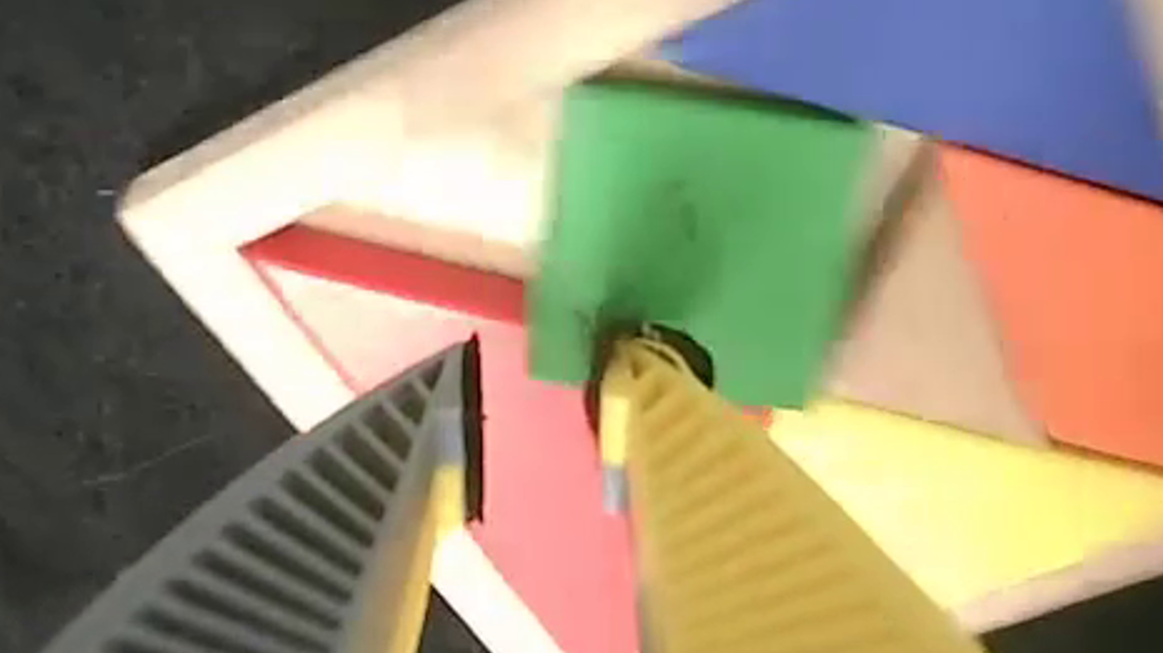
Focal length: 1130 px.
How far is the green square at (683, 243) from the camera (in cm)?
13.3
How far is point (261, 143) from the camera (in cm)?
12.3
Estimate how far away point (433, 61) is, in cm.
11.8
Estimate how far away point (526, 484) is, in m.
0.15
